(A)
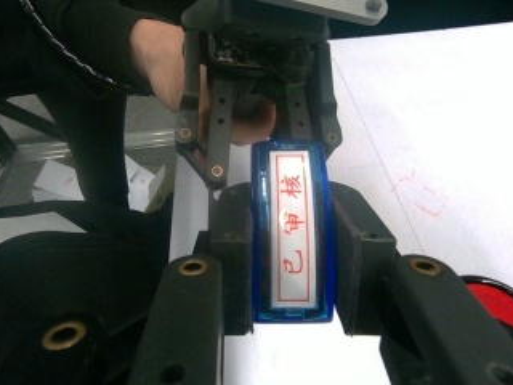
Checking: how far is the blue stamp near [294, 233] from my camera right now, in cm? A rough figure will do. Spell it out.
nine centimetres

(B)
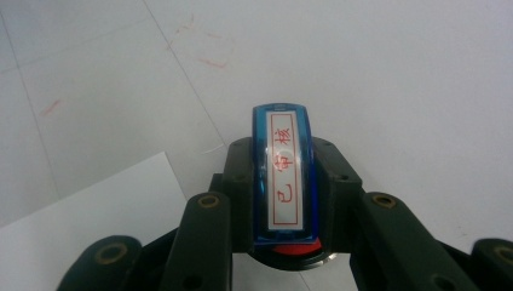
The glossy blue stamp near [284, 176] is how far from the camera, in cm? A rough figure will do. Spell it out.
eight centimetres

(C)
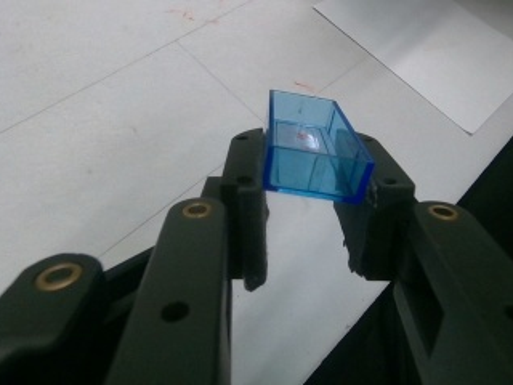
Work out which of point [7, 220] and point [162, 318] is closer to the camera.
point [162, 318]

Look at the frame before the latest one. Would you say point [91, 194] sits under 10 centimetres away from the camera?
no

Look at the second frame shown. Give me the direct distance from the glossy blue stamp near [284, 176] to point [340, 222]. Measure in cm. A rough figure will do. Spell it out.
two centimetres

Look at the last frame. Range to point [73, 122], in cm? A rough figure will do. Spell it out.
twenty centimetres

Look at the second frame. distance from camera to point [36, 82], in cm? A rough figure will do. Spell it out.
seventeen centimetres

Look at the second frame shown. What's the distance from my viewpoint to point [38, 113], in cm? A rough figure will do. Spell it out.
sixteen centimetres

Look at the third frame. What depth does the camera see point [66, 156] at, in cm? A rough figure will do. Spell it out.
nineteen centimetres

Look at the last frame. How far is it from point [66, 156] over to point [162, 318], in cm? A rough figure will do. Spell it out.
seventeen centimetres

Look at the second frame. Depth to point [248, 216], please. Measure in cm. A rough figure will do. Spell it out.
seven centimetres

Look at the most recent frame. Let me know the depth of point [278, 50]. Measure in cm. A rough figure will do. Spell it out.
twenty-four centimetres

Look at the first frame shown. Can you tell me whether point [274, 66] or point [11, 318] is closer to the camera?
point [274, 66]

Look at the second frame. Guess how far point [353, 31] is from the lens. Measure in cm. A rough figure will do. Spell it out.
nineteen centimetres

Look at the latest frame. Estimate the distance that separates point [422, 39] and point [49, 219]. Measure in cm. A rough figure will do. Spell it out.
twenty-seven centimetres

